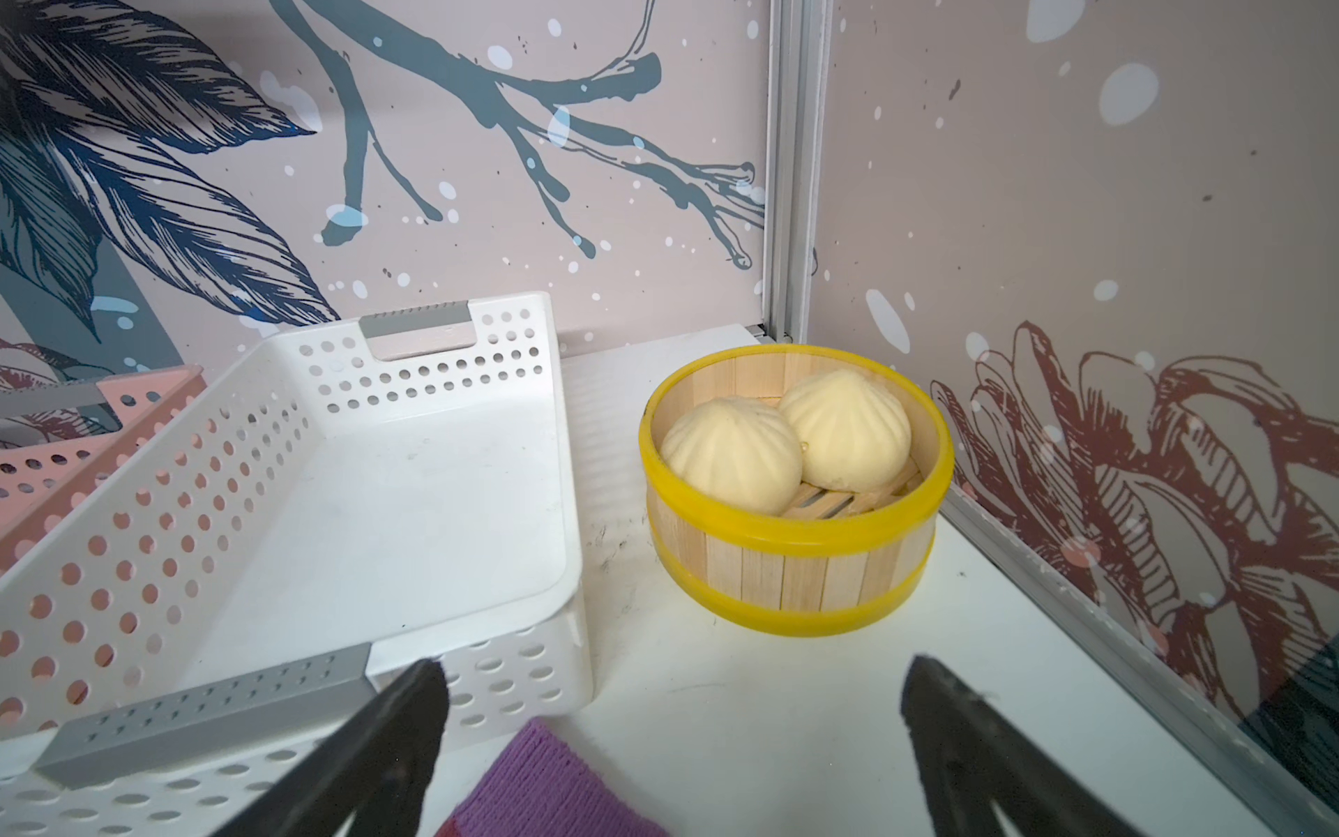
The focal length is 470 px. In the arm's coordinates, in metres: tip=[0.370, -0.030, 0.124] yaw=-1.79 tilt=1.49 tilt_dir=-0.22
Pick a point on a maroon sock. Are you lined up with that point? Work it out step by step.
Maroon sock: pixel (544, 781)
Spot straight below the gripper: below the picture
Gap right in the picture: about -0.052 m
Gap up in the picture: about 0.028 m
Picture right, in the arm's axes = (cos(yaw), sin(yaw)) = (cos(-1.79), sin(-1.79)) = (-0.217, -0.976)
Picture up, in the arm's axes = (-sin(yaw), cos(yaw)) = (0.976, -0.217)
Move = gap right * picture right + gap up * picture up = -0.052 * (-0.217, -0.976) + 0.028 * (0.976, -0.217) = (0.039, 0.045) m
Goal = tip + move = (0.370, -0.030) + (0.039, 0.045) = (0.409, 0.015) m
Length of the move = sqrt(0.039^2 + 0.045^2) = 0.060 m
Lined up (within 0.02 m)? 0.060 >= 0.02, so no
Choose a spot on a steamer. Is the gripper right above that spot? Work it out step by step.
Steamer: pixel (798, 537)
Spot straight below the gripper: below the picture
Gap right in the picture: about 0.049 m
Gap up in the picture: about 0.085 m
Picture right, in the arm's axes = (cos(yaw), sin(yaw)) = (cos(-1.79), sin(-1.79)) = (-0.217, -0.976)
Picture up, in the arm's axes = (-sin(yaw), cos(yaw)) = (0.976, -0.217)
Move = gap right * picture right + gap up * picture up = 0.049 * (-0.217, -0.976) + 0.085 * (0.976, -0.217) = (0.072, -0.066) m
Goal = tip + move = (0.370, -0.030) + (0.072, -0.066) = (0.442, -0.096) m
Length of the move = sqrt(0.072^2 + (-0.066)^2) = 0.098 m
Lined up (within 0.02 m)? 0.098 >= 0.02, so no
